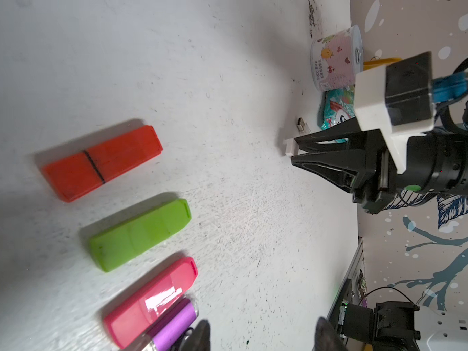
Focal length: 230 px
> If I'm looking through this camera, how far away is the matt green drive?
The depth is 11.7 cm.
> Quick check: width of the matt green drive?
Approximately 1.8 cm.
